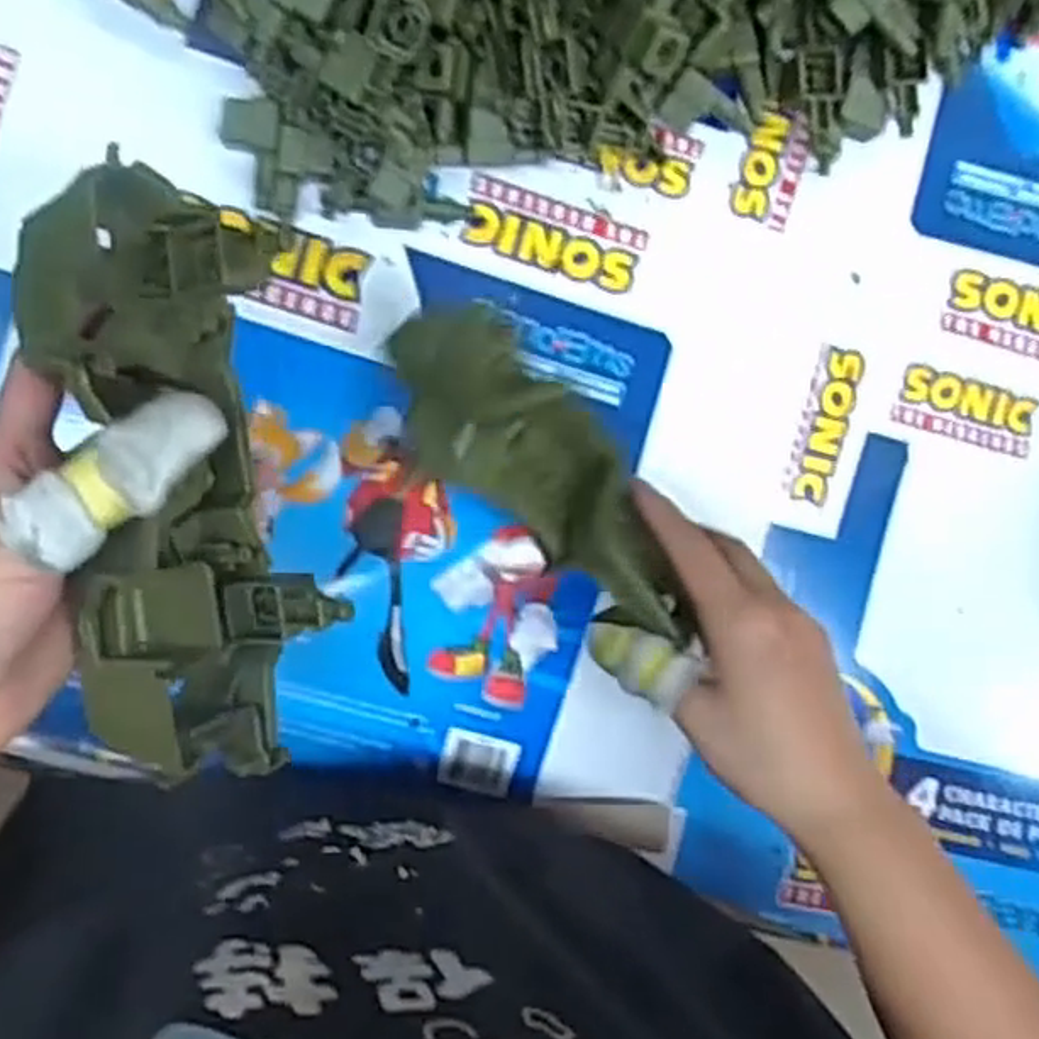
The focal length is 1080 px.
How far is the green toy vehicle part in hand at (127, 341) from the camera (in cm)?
33.2
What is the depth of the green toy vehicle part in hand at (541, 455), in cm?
43.8
